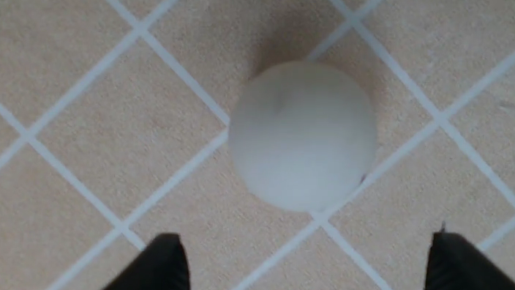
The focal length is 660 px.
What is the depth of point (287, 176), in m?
0.158
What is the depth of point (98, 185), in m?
0.197
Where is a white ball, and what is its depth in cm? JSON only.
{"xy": [303, 125], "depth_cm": 15.5}
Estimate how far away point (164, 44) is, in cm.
18.8
